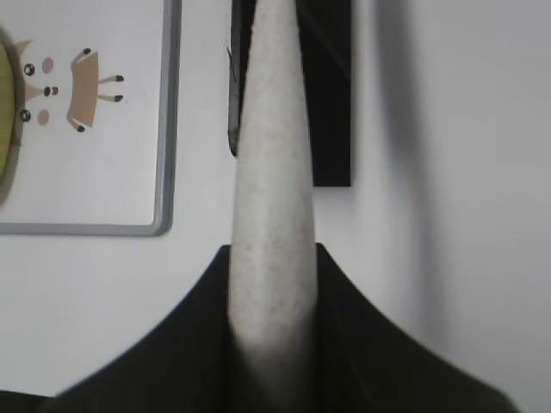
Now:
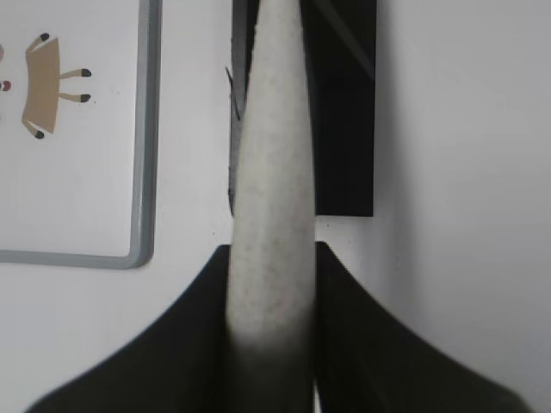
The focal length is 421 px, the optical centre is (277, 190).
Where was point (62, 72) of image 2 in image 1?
[100, 78]
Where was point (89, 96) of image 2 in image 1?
[121, 97]
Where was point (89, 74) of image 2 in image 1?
[121, 79]
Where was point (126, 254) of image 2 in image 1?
[150, 223]
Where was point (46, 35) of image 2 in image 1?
[88, 50]
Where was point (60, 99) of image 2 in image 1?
[98, 100]
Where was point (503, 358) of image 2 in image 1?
[463, 299]
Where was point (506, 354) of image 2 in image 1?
[465, 295]
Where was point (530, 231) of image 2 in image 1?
[480, 193]
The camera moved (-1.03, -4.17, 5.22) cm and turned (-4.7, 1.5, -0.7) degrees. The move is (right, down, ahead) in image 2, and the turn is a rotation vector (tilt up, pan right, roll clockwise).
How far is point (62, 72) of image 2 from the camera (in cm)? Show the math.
Match in image 1: (100, 78)
Lens distortion: small
With the camera's turn undone = (100, 78) rotated by (4.7, -1.5, 0.7) degrees = (84, 36)
Disparity in y = 36 − 72 = -36 px
Pixels from centre = 36 − 190 = -154 px
Depth = (focal length × move down − pixels from centre × move ahead) / disparity = (421 × (-4.17) − (-154) × 5.22) / (-36) = (-1755.57 − (-803.88)) / (-36) = -951.69 / (-36) = 26.4 cm
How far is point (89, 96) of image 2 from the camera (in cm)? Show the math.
Match in image 1: (121, 97)
Lens distortion: small
With the camera's turn undone = (121, 97) rotated by (4.7, -1.5, 0.7) degrees = (106, 57)
Disparity in y = 57 − 96 = -39 px
Pixels from centre = 57 − 190 = -133 px
Depth = (focal length × move down − pixels from centre × move ahead) / disparity = (421 × (-4.17) − (-133) × 5.22) / (-39) = (-1755.57 − (-694.26)) / (-39) = -1061.31 / (-39) = 27.2 cm
